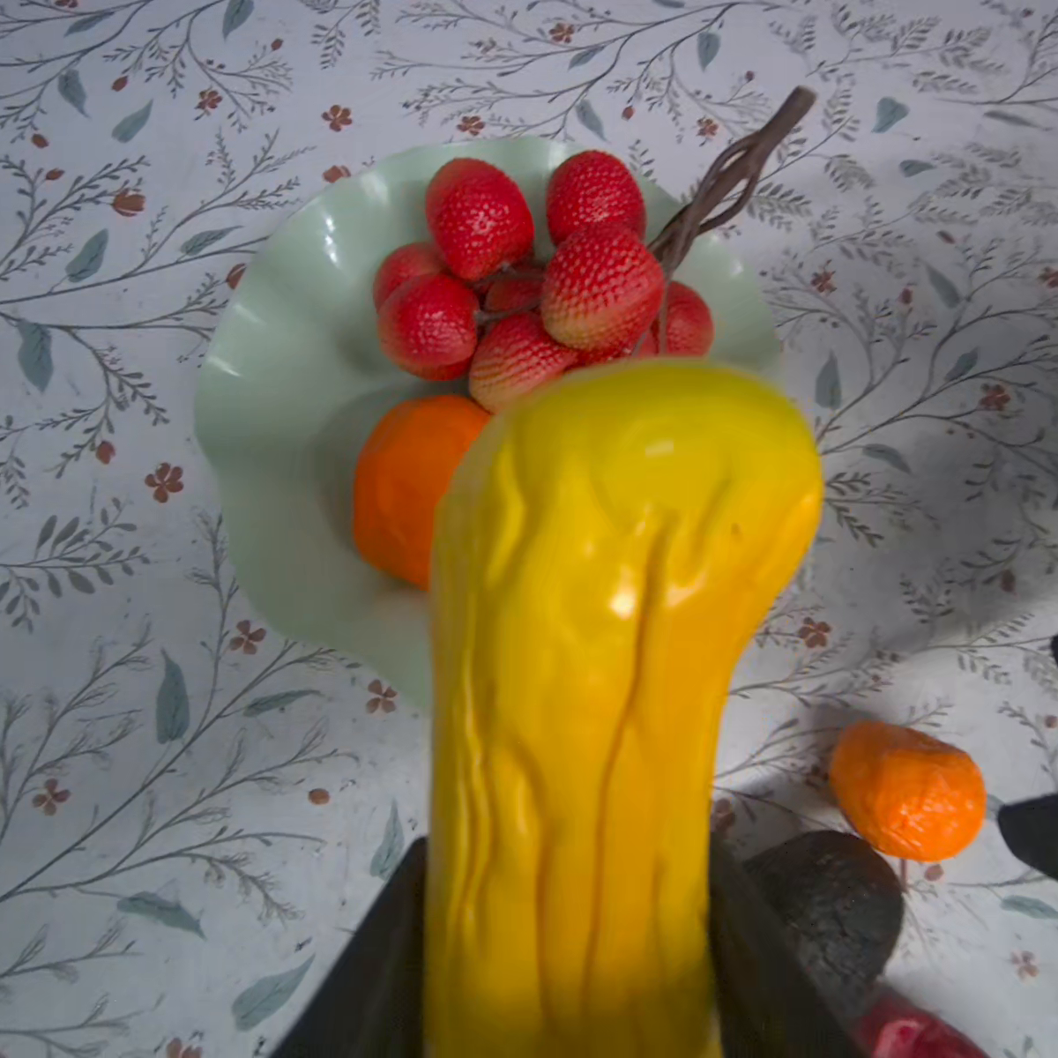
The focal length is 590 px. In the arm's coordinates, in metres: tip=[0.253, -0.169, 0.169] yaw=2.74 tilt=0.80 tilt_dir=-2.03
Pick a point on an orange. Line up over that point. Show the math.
Orange: at (905, 784)
Where the gripper would land: (556, 872)
Error right in the image ≈ 0.132 m
Error up in the image ≈ 0.006 m
Image right, in the arm's axes = (cos(yaw), sin(yaw)) = (cos(2.74), sin(2.74)) = (-0.920, 0.391)
Image up, in the arm's axes = (-sin(yaw), cos(yaw)) = (-0.391, -0.920)
Move = error right · image right + error up · image up = 0.132 · (-0.920, 0.391) + 0.006 · (-0.391, -0.920) = (-0.124, 0.046) m
Goal = tip + move = (0.253, -0.169) + (-0.124, 0.046) = (0.129, -0.123) m
Length of the move = √((-0.124)² + 0.046²) = 0.132 m
Lined up to begin with (within 0.02 m)? 0.132 ≥ 0.02, so no
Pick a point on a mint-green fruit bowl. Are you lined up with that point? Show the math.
Mint-green fruit bowl: at (299, 383)
Where the gripper would land: (556, 872)
Error right in the image ≈ -0.096 m
Error up in the image ≈ 0.147 m
Image right, in the arm's axes = (cos(yaw), sin(yaw)) = (cos(2.74), sin(2.74)) = (-0.920, 0.391)
Image up, in the arm's axes = (-sin(yaw), cos(yaw)) = (-0.391, -0.920)
Move = error right · image right + error up · image up = -0.096 · (-0.920, 0.391) + 0.147 · (-0.391, -0.920) = (0.031, -0.173) m
Goal = tip + move = (0.253, -0.169) + (0.031, -0.173) = (0.284, -0.342) m
Length of the move = √(0.031² + (-0.173)²) = 0.176 m
Lined up (within 0.02 m)? 0.176 ≥ 0.02, so no
